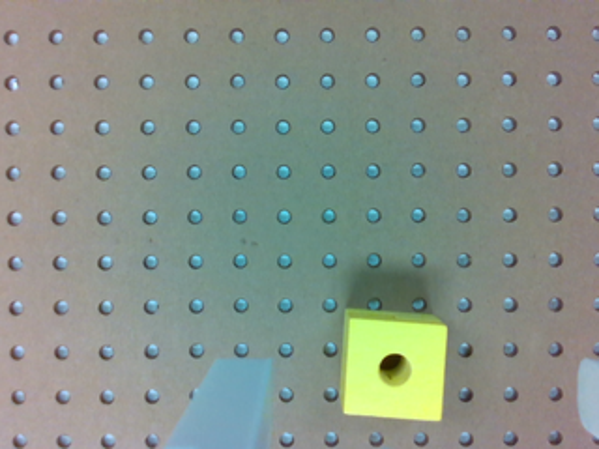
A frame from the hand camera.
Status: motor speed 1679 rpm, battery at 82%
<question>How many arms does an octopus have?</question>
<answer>An octopus has eight arms.</answer>
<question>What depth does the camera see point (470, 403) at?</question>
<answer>326 millimeters</answer>
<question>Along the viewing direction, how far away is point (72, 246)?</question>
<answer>325 millimeters</answer>
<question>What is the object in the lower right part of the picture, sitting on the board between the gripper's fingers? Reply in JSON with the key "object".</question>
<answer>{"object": "yellow block with a round hole in it"}</answer>
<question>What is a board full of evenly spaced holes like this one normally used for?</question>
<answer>A pegboard like this is normally used for hanging tools and other items on hooks or pegs.</answer>
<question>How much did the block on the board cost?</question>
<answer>I can't tell what the block cost from the photo.</answer>
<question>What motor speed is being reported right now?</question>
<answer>The reported motor speed is 1679 rpm.</answer>
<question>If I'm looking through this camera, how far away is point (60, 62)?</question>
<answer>323 millimeters</answer>
